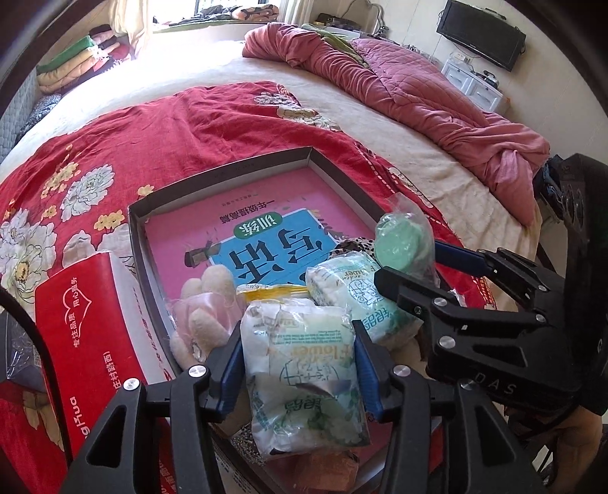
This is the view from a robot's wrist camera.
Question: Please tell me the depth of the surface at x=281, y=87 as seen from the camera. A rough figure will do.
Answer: 47cm

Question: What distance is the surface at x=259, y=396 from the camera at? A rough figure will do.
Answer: 9cm

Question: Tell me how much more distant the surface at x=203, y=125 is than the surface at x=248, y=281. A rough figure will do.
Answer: 11cm

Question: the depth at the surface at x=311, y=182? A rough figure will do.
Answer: 27cm

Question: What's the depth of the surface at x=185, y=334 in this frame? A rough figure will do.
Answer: 11cm

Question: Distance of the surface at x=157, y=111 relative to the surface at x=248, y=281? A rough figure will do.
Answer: 44cm

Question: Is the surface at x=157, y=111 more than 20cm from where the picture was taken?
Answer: yep

